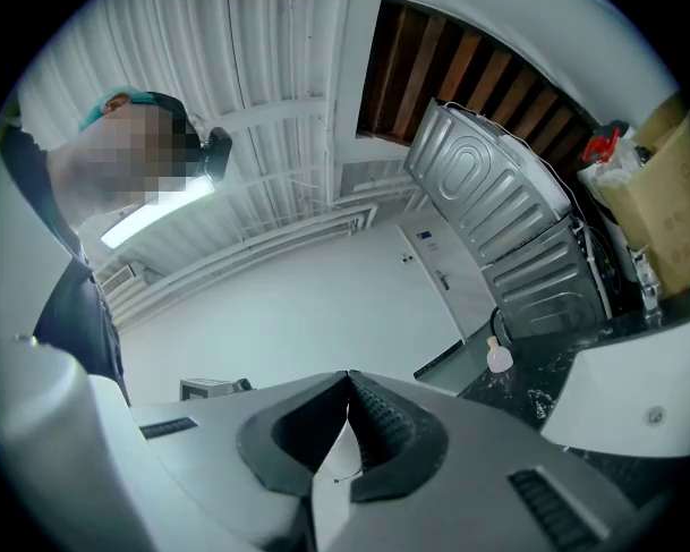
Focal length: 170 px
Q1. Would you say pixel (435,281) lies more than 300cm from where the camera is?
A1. no

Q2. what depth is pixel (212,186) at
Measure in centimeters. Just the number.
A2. 108.4

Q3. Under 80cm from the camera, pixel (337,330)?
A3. no

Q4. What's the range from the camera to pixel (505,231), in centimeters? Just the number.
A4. 59.4

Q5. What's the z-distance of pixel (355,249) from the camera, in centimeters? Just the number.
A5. 245.4

